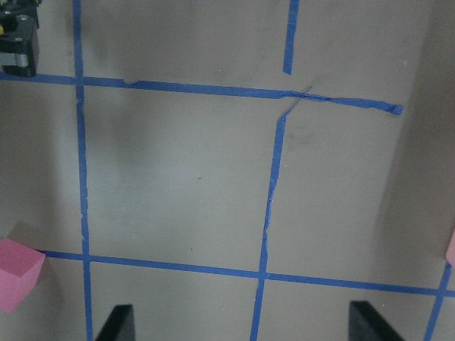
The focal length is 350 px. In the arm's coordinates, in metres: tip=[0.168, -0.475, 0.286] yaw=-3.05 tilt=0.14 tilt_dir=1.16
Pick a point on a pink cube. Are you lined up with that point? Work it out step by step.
Pink cube: at (7, 270)
Where the gripper would land: (239, 179)
Gap right in the picture ~ -0.285 m
Gap up in the picture ~ -0.102 m
Picture right, in the arm's axes = (cos(yaw), sin(yaw)) = (cos(-3.05), sin(-3.05)) = (-0.996, -0.091)
Picture up, in the arm's axes = (-sin(yaw), cos(yaw)) = (0.091, -0.996)
Move = gap right * picture right + gap up * picture up = -0.285 * (-0.996, -0.091) + (-0.102) * (0.091, -0.996) = (0.275, 0.128) m
Target = tip + move = (0.168, -0.475) + (0.275, 0.128) = (0.443, -0.347) m
Length of the move = sqrt(0.275**2 + 0.128**2) = 0.303 m
Lined up (within 0.02 m)? 0.303 >= 0.02, so no
